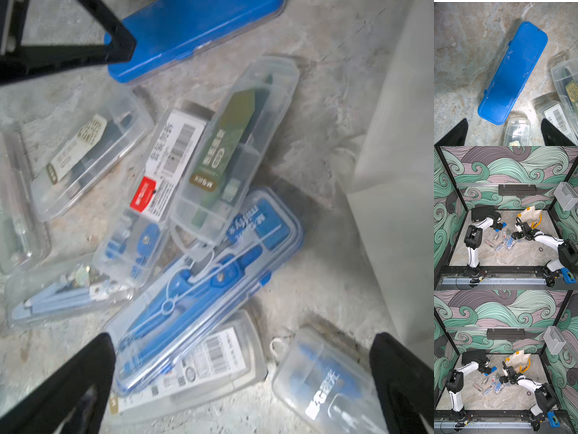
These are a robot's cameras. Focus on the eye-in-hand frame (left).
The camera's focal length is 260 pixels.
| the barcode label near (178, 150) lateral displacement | Left by 4.5 centimeters |
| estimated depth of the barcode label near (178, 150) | 19.3 centimeters |
